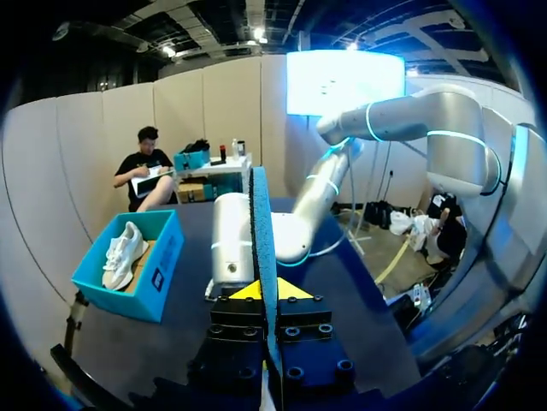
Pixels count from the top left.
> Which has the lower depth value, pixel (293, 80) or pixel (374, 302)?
Pixel (374, 302) is the nearer one.
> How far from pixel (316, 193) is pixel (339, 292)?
I get 29.7 centimetres.
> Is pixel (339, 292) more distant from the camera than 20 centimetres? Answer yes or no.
yes
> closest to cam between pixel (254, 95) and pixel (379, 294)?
Going with pixel (379, 294).
